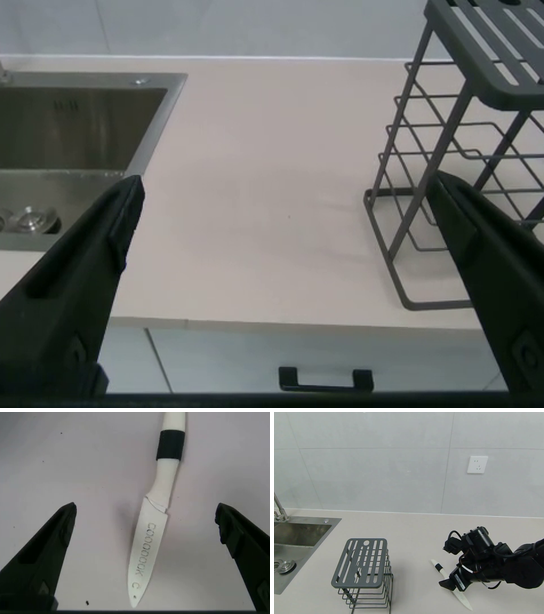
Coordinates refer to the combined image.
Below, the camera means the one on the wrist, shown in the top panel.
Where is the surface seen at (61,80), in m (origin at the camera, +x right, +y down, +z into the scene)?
(-0.356, -0.207, 0.614)

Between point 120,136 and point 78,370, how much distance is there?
2.042 feet

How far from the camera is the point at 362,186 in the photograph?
436 mm

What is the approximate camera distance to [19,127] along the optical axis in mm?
631

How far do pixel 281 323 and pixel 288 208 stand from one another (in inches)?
5.04

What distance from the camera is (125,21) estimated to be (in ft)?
2.17

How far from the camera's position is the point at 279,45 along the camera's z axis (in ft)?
2.26

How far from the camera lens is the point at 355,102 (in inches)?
22.54

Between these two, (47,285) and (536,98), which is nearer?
(47,285)

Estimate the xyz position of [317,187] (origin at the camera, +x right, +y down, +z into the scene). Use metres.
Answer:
(0.050, -0.019, 0.428)

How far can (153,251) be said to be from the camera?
0.35m

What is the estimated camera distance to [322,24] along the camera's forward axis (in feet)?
2.18

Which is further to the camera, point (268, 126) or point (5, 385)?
point (268, 126)

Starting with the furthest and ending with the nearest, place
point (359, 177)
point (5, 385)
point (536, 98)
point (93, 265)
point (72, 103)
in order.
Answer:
point (72, 103), point (359, 177), point (536, 98), point (93, 265), point (5, 385)

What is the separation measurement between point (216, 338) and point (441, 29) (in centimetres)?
29.9

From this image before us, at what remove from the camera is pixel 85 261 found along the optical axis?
0.09 metres

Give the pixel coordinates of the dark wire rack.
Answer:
(491, 146)

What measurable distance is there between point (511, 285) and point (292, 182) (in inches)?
13.61
